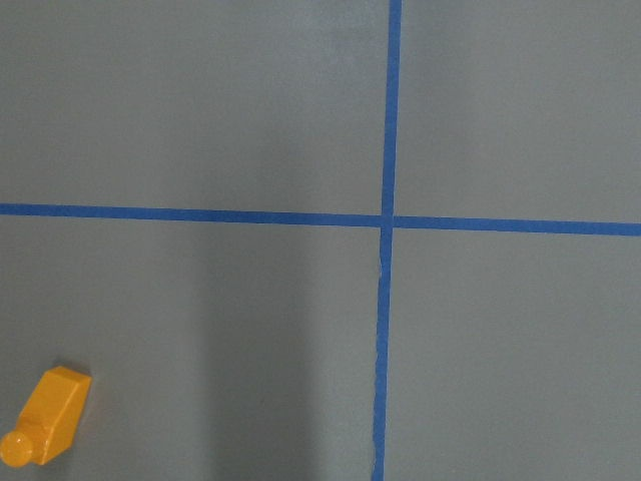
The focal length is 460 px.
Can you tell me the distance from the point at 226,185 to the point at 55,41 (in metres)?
0.199

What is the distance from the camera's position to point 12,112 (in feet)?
1.322

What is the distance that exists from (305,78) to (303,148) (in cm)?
5.9

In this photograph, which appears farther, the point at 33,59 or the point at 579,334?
the point at 33,59

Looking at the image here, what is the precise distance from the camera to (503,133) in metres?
0.375

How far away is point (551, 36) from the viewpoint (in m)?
0.374

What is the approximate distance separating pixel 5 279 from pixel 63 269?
54 millimetres

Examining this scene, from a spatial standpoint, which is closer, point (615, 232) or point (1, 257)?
point (615, 232)

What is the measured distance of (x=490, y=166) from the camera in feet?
1.230

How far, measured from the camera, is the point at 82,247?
396 millimetres

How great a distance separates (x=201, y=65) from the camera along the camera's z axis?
393 mm

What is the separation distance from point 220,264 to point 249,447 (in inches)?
6.04

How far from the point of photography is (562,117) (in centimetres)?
37.2

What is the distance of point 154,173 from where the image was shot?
0.393 m

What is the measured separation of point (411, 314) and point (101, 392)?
0.269 metres

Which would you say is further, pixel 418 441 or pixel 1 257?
pixel 1 257

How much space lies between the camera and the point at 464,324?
374mm

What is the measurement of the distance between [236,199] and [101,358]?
0.177 metres

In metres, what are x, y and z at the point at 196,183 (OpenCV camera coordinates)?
(-0.105, -0.047, 0.391)

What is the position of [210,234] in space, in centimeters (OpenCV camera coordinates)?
(-9.3, -0.3, 38.9)

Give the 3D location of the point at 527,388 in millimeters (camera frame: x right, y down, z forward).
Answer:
(164, 119, 369)
